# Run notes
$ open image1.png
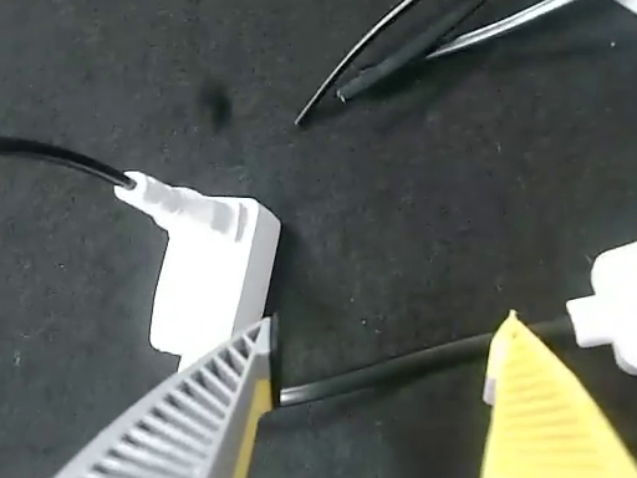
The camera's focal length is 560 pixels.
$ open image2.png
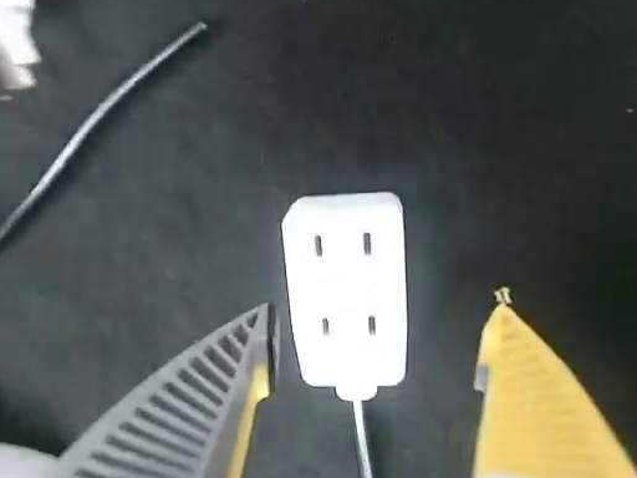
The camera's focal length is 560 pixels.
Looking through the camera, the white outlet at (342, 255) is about fourteen centimetres away.
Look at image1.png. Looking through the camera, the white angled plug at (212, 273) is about sixteen centimetres away.
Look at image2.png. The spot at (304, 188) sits sixteen centimetres from the camera.
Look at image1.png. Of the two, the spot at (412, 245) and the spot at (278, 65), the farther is the spot at (278, 65).
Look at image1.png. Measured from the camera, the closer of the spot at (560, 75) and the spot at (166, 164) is the spot at (560, 75).
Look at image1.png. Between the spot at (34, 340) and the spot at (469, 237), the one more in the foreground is the spot at (469, 237).
